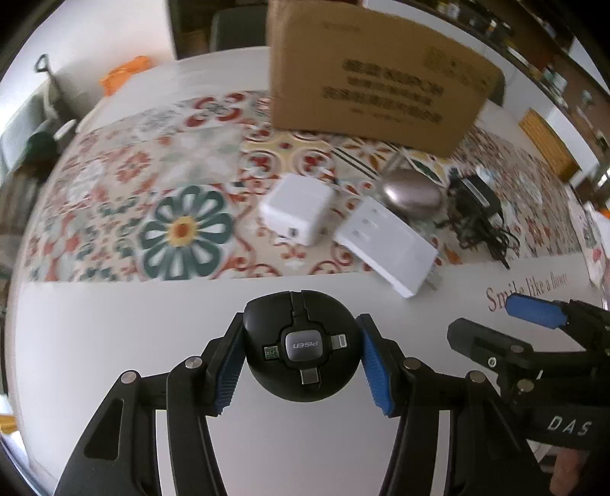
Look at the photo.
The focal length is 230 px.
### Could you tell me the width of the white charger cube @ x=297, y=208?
0.046 metres, roughly.

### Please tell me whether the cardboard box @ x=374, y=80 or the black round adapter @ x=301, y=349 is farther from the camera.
The cardboard box sits farther back.

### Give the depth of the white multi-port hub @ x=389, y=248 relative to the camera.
About 0.166 metres.

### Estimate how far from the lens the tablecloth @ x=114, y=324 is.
It's roughly 0.139 metres from the lens.

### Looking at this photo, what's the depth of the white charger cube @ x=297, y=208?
Maybe 0.158 metres.

